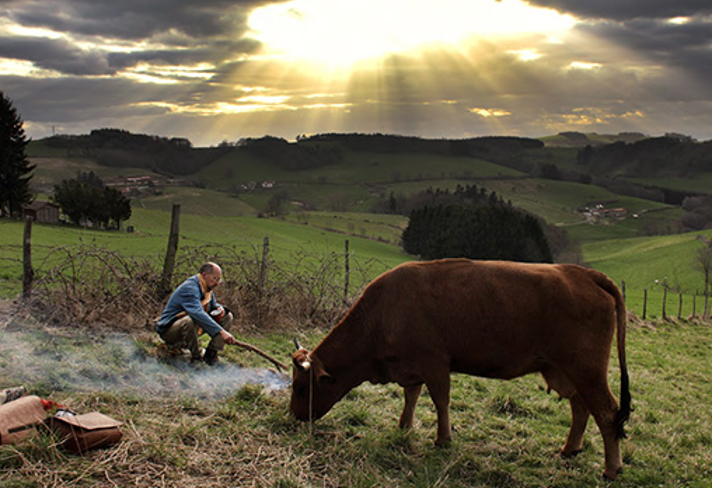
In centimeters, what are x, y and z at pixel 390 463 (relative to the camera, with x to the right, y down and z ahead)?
(38, 242, 643)

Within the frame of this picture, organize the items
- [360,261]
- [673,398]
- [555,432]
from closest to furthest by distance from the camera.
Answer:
[555,432]
[673,398]
[360,261]

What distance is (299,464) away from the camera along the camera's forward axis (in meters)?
6.09

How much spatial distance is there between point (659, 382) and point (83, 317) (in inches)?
469

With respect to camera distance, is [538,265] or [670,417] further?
[670,417]

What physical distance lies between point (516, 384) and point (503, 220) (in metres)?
61.0

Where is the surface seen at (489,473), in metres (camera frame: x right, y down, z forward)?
(1.46, 2.51, 6.37)

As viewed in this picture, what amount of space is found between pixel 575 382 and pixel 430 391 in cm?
166

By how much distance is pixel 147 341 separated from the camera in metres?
10.2

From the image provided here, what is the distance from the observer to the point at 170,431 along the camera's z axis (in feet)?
21.3

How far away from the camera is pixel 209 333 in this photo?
8.64 meters

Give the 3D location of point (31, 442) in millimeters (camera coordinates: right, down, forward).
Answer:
(-3109, 1902, 5550)

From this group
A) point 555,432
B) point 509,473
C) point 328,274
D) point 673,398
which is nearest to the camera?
point 509,473

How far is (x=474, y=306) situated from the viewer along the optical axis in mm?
6947

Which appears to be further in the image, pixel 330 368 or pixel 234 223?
pixel 234 223

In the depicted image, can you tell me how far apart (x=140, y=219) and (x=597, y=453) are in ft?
197

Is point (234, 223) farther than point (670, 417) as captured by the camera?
Yes

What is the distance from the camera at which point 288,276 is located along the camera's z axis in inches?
579

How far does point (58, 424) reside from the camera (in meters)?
5.90

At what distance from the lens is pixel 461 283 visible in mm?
7101

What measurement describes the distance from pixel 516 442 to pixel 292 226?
64.5 m

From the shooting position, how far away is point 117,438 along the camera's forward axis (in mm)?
6007

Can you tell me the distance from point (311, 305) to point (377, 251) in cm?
5290
